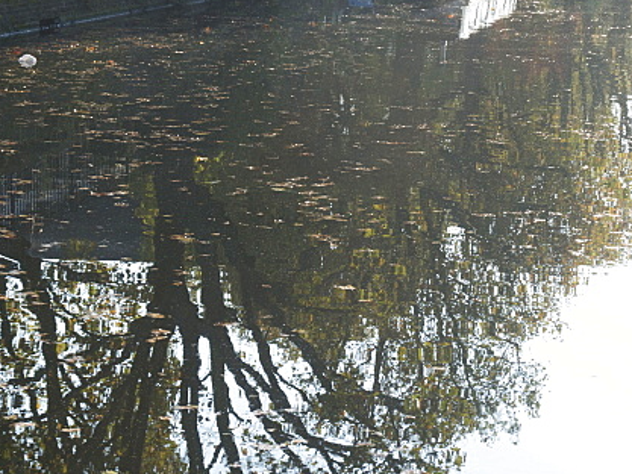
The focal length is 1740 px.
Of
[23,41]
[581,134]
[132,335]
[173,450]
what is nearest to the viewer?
[173,450]

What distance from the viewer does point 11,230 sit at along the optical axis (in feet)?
45.3

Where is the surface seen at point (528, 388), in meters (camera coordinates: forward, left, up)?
(10.13, -1.23, -0.88)

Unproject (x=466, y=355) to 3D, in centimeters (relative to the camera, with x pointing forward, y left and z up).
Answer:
(1073, -92, -73)

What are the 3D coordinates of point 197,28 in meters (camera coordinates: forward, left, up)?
(29.86, 2.02, 3.58)

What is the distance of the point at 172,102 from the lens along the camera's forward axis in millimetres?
20969

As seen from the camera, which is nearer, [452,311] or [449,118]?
[452,311]

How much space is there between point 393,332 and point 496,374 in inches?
42.7

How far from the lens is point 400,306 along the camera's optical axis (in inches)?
467

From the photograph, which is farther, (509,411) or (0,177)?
(0,177)

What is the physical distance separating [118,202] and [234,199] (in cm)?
99

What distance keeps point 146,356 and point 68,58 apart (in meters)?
14.9

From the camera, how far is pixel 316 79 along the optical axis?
77.6 feet

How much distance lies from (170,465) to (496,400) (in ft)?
6.90

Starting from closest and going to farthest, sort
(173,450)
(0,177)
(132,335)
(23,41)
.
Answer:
(173,450), (132,335), (0,177), (23,41)

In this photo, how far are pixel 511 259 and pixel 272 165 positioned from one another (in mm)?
4213

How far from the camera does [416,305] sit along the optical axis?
39.1 ft

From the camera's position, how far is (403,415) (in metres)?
9.66

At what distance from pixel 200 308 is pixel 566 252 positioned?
10.8 ft

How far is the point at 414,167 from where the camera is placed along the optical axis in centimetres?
1709

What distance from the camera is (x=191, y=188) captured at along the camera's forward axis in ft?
51.7

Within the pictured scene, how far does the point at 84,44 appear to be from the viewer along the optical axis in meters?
26.6

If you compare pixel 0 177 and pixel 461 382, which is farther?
pixel 0 177
